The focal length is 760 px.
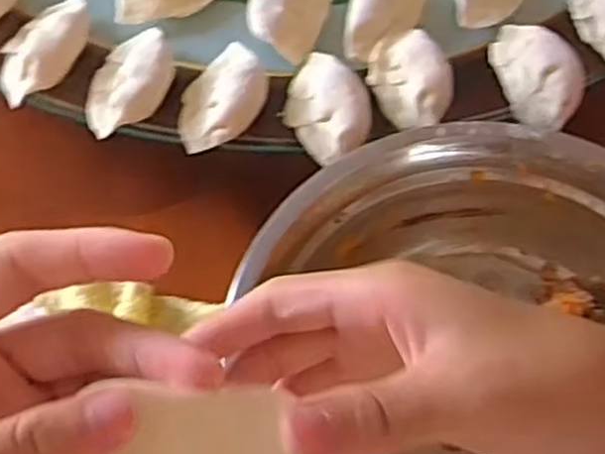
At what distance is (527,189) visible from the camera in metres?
0.406

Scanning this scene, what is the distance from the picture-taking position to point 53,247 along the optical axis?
0.627 feet

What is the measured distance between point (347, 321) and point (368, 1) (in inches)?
10.78

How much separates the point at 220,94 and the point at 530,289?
0.200 m

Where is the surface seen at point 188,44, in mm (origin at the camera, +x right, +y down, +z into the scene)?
(-64, -104, 450)

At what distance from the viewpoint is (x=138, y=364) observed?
191mm

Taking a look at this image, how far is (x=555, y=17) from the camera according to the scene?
46.1 cm

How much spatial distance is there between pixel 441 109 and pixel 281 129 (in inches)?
3.44

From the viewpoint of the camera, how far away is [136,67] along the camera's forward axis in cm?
41.4

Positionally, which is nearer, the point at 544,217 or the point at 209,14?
the point at 544,217

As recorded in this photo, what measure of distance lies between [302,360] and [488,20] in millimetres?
285

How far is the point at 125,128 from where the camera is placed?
16.50 inches

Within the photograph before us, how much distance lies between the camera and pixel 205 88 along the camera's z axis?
424 millimetres

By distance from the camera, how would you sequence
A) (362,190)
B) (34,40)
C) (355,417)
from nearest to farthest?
(355,417) → (362,190) → (34,40)

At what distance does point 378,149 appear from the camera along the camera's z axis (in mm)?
382

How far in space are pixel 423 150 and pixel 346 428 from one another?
23.2cm

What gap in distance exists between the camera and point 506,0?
0.462 m

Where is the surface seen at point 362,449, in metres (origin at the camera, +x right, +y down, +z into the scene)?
(0.015, 0.055, 0.184)

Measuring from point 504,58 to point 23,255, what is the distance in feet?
1.056

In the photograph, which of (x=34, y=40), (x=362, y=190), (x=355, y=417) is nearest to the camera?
(x=355, y=417)

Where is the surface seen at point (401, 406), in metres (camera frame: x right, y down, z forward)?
(0.025, 0.046, 0.189)

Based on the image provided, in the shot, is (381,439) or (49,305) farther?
(49,305)
